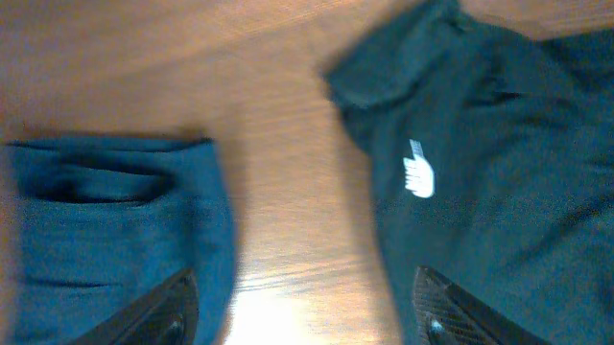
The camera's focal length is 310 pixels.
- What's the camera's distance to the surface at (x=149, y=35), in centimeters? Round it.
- 34cm
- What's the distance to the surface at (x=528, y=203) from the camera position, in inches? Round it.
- 11in
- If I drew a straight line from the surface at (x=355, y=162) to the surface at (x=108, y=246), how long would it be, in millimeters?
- 271mm
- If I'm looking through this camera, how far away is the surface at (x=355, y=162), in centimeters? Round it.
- 31cm
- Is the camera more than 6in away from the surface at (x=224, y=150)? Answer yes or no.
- yes
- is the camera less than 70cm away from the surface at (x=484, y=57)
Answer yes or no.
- yes
